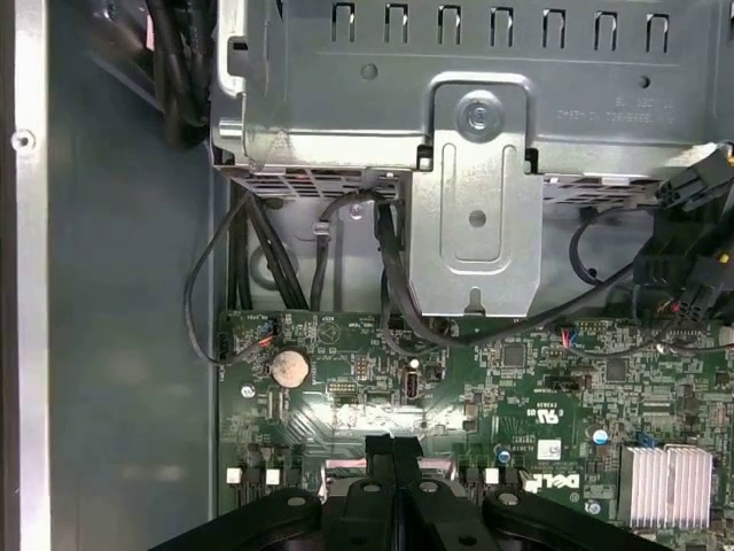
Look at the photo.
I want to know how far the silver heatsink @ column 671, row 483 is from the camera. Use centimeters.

25 centimeters

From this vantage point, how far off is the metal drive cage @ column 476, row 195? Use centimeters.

17 centimeters

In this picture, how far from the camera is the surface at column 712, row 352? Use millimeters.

256 millimeters

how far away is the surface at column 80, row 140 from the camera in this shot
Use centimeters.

12 centimeters

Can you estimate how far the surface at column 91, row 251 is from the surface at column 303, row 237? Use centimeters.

15 centimeters

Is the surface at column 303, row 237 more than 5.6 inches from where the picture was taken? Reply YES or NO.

YES

